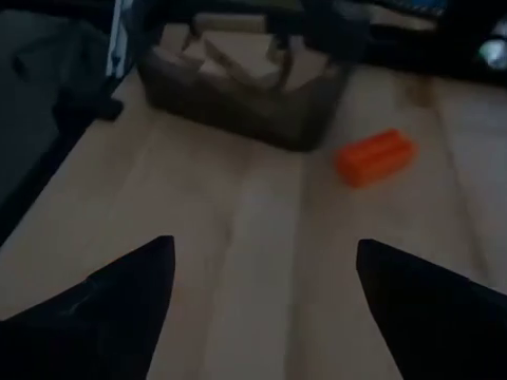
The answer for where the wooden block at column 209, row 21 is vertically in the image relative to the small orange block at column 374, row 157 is up.
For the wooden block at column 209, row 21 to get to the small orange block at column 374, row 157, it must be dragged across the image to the right.
